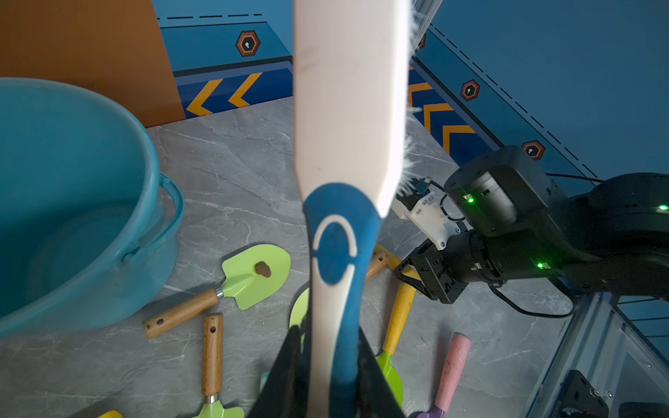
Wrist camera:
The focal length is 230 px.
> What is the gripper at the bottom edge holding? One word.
brush
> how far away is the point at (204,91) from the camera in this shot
Approximately 44.7 cm.
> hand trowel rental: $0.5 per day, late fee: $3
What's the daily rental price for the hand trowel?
$0.5 per day
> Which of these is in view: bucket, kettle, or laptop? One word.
bucket
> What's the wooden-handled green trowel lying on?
the grey marbled surface
